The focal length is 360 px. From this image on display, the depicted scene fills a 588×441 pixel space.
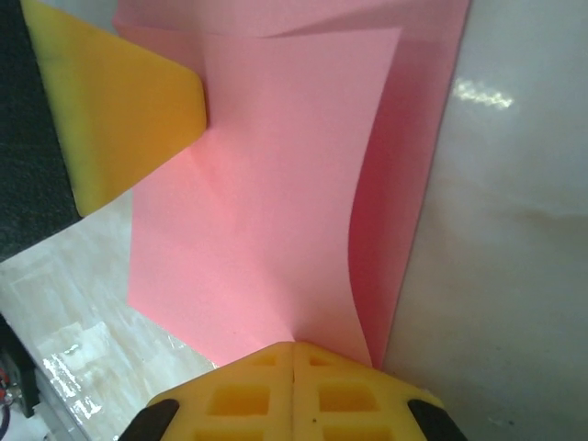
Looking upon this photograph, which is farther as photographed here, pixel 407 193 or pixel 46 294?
pixel 46 294

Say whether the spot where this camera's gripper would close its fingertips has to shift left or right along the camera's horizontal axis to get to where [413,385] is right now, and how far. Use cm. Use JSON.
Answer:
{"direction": "right", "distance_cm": 2.4}

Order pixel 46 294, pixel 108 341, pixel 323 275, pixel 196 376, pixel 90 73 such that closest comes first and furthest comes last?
pixel 90 73 < pixel 323 275 < pixel 196 376 < pixel 108 341 < pixel 46 294

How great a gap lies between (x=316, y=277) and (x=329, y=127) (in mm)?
33

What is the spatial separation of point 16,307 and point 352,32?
1.004ft

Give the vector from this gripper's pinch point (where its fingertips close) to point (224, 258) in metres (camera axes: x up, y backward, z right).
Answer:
(0.026, -0.006, -0.020)

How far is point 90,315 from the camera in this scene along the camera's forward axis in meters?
0.172

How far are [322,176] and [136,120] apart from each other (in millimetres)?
37

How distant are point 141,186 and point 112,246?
0.039 meters

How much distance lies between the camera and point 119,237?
134mm

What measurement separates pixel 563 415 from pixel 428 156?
4.7 centimetres

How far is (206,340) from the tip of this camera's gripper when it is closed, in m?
0.036

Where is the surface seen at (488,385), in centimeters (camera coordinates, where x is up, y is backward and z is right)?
(-2.9, -6.4, 3.5)

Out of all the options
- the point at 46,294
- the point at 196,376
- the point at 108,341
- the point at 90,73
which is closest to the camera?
the point at 90,73

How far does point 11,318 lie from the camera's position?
277mm

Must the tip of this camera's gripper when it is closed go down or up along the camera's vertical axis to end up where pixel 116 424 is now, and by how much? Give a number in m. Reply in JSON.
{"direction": "down", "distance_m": 0.070}

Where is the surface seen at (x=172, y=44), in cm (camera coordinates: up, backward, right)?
(4.6, -9.1, -3.1)

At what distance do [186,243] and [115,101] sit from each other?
0.054 metres

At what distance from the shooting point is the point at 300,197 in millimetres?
78

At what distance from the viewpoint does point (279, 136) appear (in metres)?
0.078

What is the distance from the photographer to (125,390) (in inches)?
6.62

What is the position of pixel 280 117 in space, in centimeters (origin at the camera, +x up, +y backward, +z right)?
(2.3, -7.6, -0.3)

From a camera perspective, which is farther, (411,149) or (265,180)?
(265,180)

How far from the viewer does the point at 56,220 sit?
5.5cm

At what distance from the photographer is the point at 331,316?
0.267 feet

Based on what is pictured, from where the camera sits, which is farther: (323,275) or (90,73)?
(323,275)

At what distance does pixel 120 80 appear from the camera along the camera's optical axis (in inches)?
2.43
